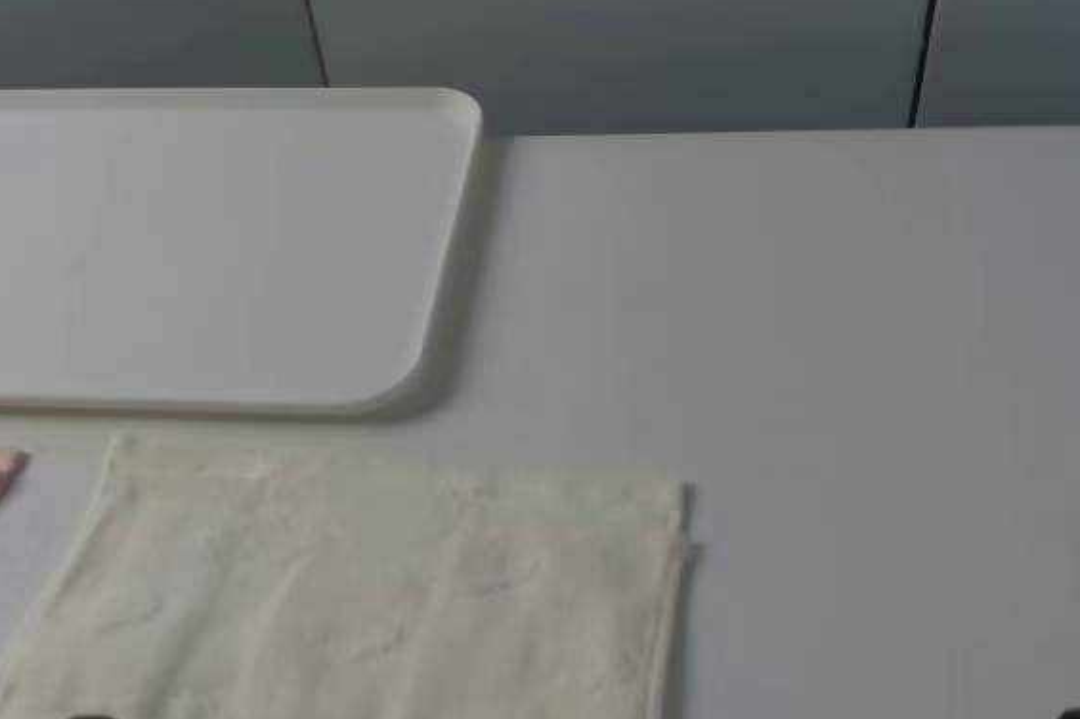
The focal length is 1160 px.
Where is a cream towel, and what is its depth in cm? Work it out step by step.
Location: (373, 660)
Edge pixels: (6, 657), (660, 717)
Apparent size = sqrt((660 - 6)**2 + (717 - 657)**2) = 657 px
True size ~ 24.0 cm
Distance from the camera = focal length * true size / apparent size = 1160 * 24.0 / 657 = 42.4 cm
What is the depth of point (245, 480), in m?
0.480
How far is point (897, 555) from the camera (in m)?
0.442
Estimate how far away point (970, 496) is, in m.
0.458
